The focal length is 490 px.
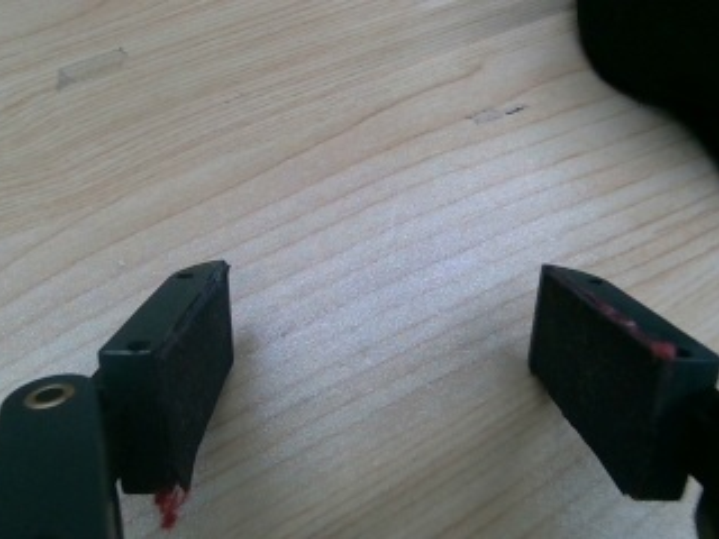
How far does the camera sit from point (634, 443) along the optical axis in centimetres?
7.4

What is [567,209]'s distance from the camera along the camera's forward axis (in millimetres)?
161

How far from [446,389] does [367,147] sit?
8.3 cm

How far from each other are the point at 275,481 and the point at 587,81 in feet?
0.59

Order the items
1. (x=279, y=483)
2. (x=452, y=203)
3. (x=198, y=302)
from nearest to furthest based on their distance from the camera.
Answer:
(x=198, y=302) → (x=279, y=483) → (x=452, y=203)

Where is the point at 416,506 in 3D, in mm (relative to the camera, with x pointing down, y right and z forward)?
(56, 13, 116)

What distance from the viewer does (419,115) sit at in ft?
0.57

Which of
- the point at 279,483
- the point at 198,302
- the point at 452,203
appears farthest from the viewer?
the point at 452,203

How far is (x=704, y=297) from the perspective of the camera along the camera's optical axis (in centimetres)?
15.0

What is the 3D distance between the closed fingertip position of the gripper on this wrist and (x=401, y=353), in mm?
26

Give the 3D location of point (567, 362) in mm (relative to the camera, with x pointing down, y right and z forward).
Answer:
(18, 39, 94)

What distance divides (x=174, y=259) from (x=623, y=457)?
11.7 centimetres

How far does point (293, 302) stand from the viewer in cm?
13.7

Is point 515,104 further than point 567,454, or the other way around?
point 515,104

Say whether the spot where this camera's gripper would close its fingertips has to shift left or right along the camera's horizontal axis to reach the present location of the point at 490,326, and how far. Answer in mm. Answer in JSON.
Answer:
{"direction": "right", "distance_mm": 33}

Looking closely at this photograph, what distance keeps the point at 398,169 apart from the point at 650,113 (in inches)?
4.00

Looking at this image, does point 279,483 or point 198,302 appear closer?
point 198,302

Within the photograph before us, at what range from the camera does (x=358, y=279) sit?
0.467 ft

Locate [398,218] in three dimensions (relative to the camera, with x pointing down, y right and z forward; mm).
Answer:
(-16, 12, 153)

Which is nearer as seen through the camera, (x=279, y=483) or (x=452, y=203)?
(x=279, y=483)

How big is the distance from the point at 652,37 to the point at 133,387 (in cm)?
19.7

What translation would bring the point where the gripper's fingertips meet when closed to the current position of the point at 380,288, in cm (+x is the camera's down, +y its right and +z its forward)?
(-0.2, 0.2, 2.8)

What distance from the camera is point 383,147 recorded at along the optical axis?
16.6cm

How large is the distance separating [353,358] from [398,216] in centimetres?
4.8

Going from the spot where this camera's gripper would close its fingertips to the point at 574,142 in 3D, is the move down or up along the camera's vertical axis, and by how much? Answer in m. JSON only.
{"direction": "up", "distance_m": 0.052}

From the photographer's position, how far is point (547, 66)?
0.19 meters

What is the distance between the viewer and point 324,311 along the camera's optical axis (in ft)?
0.45
